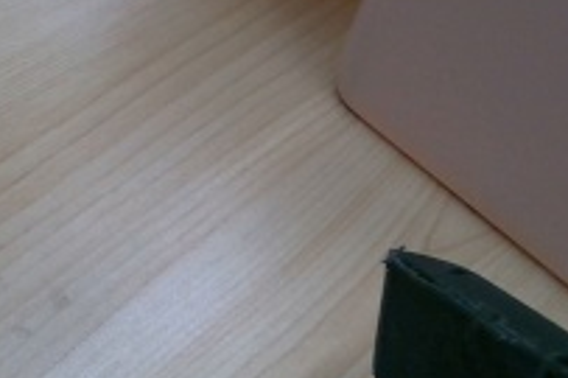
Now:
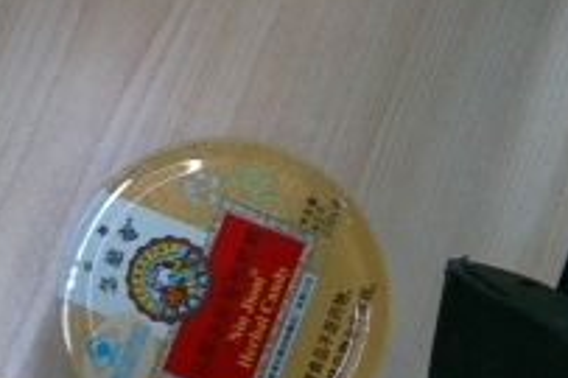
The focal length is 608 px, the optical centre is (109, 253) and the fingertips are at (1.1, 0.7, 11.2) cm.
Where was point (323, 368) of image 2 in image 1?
out of view
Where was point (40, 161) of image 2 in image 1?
[320, 344]
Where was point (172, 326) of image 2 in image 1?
out of view
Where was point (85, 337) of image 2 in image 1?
out of view
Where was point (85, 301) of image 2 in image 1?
out of view
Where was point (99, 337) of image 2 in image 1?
out of view
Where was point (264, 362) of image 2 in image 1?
out of view
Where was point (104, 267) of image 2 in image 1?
out of view
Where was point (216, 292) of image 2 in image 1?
out of view
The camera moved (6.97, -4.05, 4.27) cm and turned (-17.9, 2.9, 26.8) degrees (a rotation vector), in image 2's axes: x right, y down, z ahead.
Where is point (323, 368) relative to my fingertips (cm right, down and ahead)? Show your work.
In image 1: out of view, so can't triangulate
Depth by eye ≈ 12.4 cm
Right of the camera = (x − centre x) × depth ÷ focal length = (323 − 109) × 12.4 ÷ 608 = 4.4 cm
Down from the camera = (y − centre y) × depth ÷ focal length = (368 − 253) × 12.4 ÷ 608 = 2.3 cm
Offset = (right, down, depth) − fingertips = (4.4, 2.3, 12.4) − (1.1, 0.7, 11.2) = (3.3, 1.6, 1.2) cm
Between the fingers? no
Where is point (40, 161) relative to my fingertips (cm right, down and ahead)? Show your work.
In image 1: (320, 344)
Lens distortion: small
Without the rotation = (320, 344) rotated by (17.9, -2.9, -26.8) degrees = (266, 60)
Parallax in x = 266 − 40 = 226 px
Pixels from centre = 266 − 109 = 157 px
Depth = (focal length × move right − pixels from centre × move ahead) ÷ parallax = (608 × 6.97 − 157 × 4.27) ÷ 226 = (4237.76 − 670.39) ÷ 226 = 3567.37 ÷ 226 = 15.8 cm
Right of the camera = (x − centre x) × depth ÷ focal length = (40 − 109) × 15.8 ÷ 608 = -1.8 cm
Down from the camera = (y − centre y) × depth ÷ focal length = (161 − 253) × 15.8 ÷ 608 = -2.4 cm
Offset = (right, down, depth) − fingertips = (-1.8, -2.4, 15.8) − (1.1, 0.7, 11.2) = (-2.9, -3.1, 4.6) cm
Between the fingers? no
